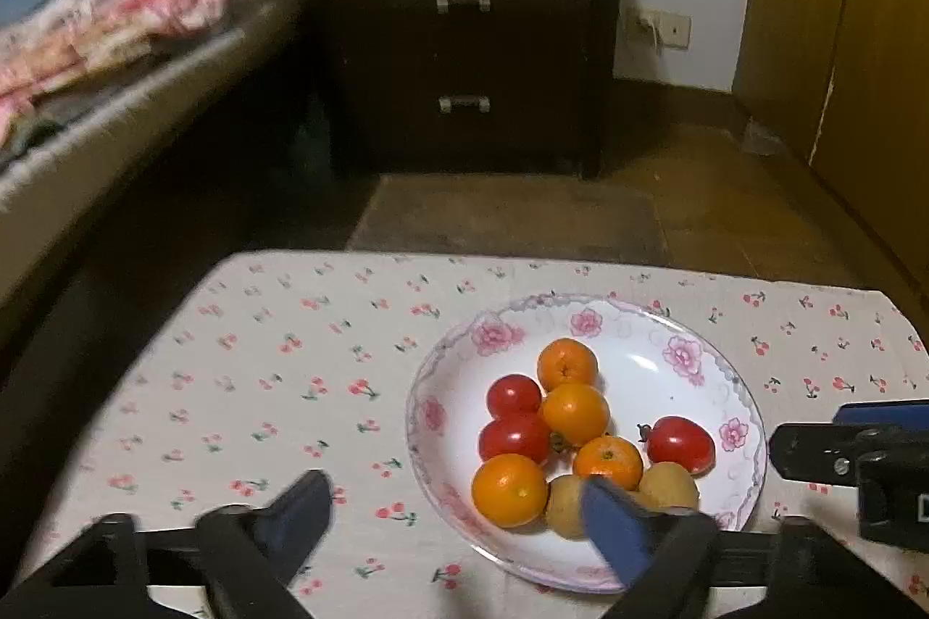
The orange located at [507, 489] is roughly thirty-three millimetres across.
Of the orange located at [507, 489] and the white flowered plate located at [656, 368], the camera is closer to the orange.
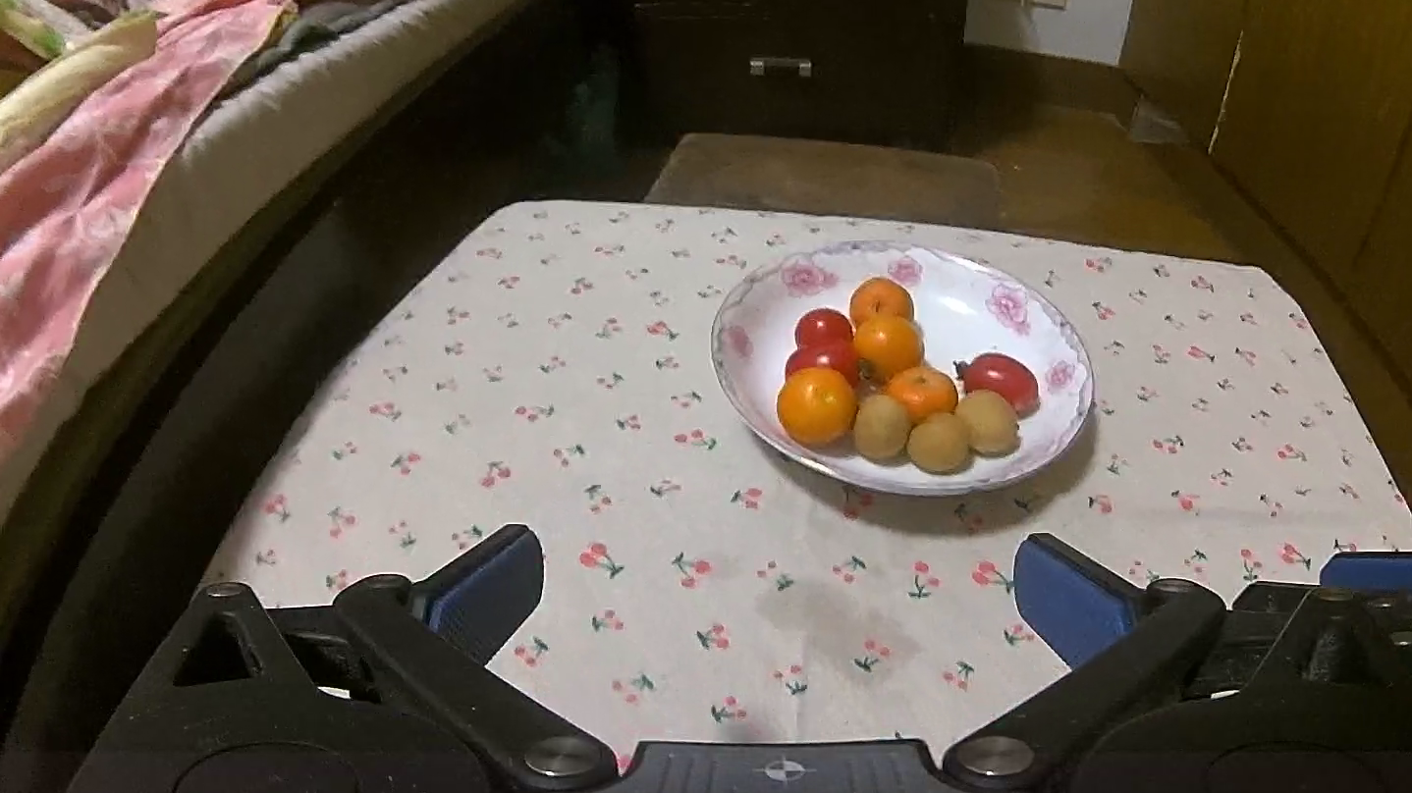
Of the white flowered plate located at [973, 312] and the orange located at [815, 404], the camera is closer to the orange.
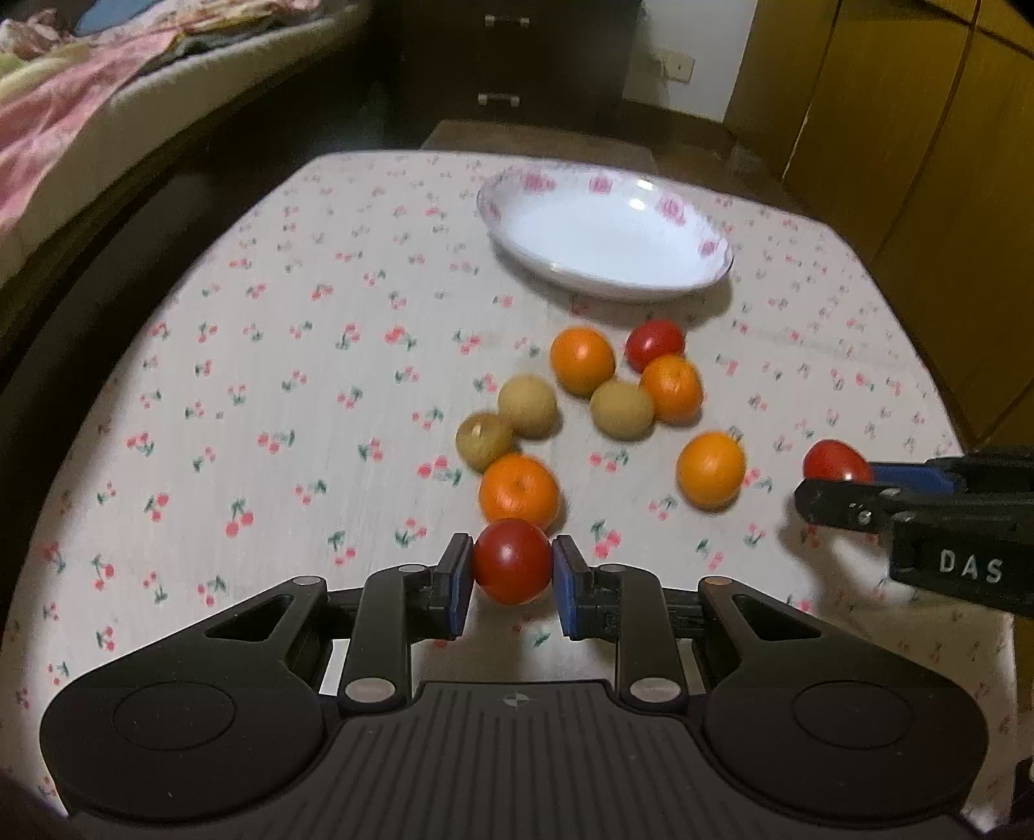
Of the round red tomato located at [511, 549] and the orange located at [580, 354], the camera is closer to the round red tomato.
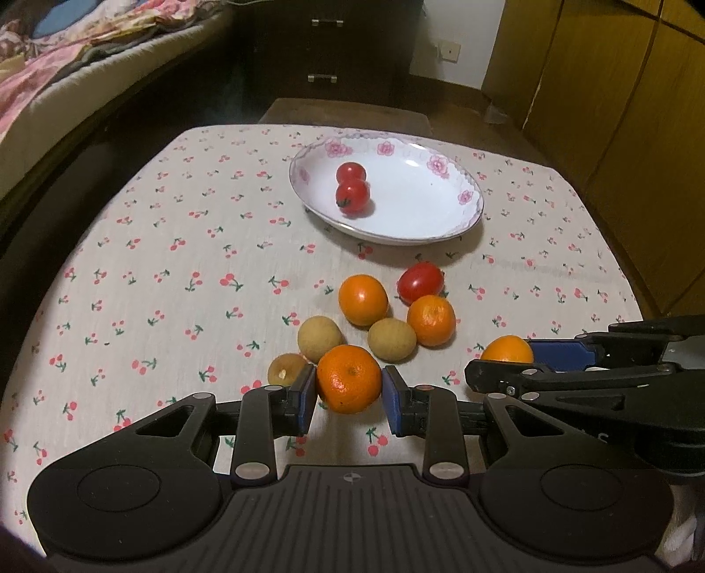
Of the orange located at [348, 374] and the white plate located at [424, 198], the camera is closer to the orange.
